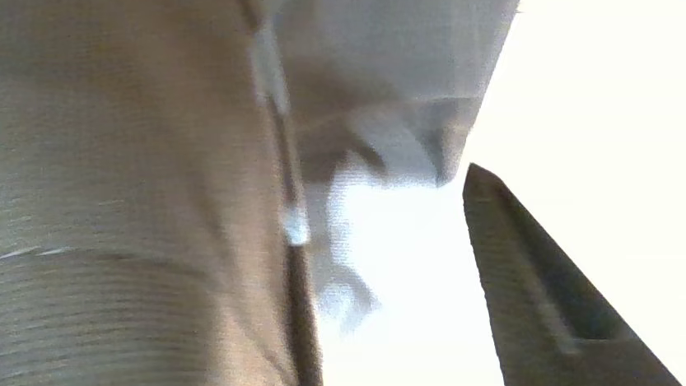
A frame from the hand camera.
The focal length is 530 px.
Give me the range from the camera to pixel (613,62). roughly 0.229 metres
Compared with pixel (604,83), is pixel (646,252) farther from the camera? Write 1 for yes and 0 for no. 1
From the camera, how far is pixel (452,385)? roughly 0.280 metres
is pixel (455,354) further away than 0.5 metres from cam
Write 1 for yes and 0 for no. 0
